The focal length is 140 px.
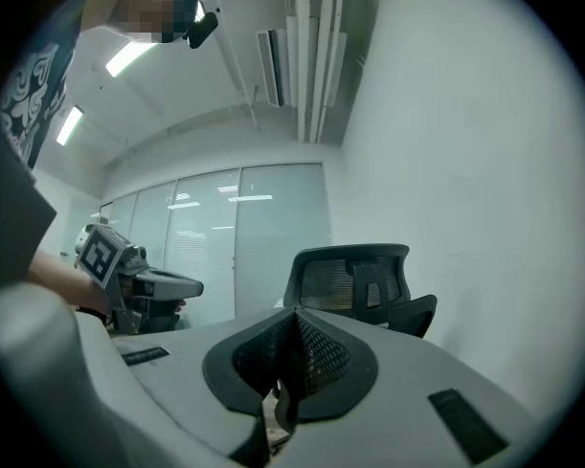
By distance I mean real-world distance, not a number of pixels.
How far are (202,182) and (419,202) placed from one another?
2293 millimetres

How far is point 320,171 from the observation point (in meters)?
1.690

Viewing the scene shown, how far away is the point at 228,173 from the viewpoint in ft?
5.751

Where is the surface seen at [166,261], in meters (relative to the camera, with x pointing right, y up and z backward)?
(-1.669, -0.369, -1.550)

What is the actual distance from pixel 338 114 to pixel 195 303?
3.077 metres

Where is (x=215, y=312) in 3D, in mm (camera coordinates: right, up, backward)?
(-863, -882, -1408)

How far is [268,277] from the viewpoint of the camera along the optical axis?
1.466 meters

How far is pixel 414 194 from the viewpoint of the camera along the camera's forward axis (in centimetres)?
60.8

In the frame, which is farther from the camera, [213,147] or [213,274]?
[213,147]

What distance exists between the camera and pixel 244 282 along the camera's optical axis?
1.465 m

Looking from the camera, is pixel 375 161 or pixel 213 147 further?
pixel 213 147

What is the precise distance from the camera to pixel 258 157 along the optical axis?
1.774 metres

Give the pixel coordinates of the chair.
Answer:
(357, 279)

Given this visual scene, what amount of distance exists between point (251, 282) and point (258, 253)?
32.5 cm

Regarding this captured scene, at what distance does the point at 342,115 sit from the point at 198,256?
8.644 feet

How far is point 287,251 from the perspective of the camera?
1.512 m

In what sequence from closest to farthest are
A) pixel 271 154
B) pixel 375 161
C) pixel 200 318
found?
pixel 375 161, pixel 200 318, pixel 271 154

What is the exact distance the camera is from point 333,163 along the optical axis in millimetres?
1704
